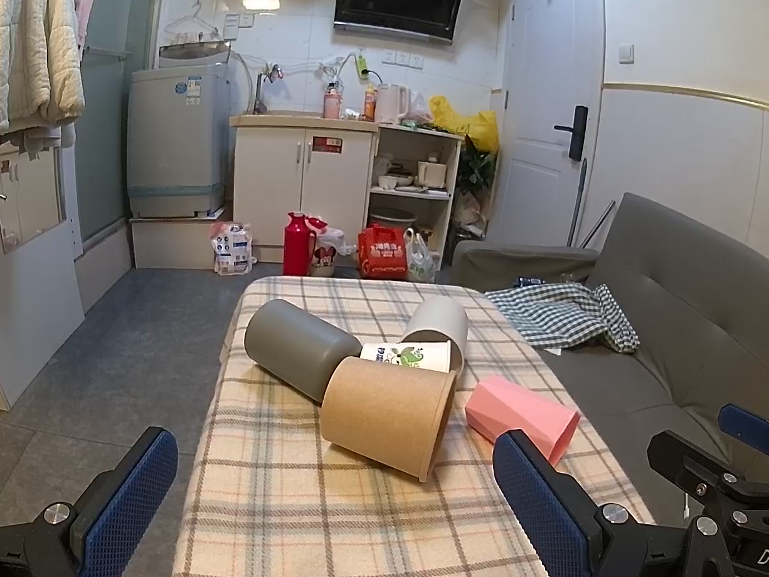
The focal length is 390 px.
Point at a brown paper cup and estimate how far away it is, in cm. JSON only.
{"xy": [384, 412], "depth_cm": 26.4}
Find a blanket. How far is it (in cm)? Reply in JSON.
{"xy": [555, 315], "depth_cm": 95.8}
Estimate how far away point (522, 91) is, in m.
1.676
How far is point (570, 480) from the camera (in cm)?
7.6
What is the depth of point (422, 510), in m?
0.263
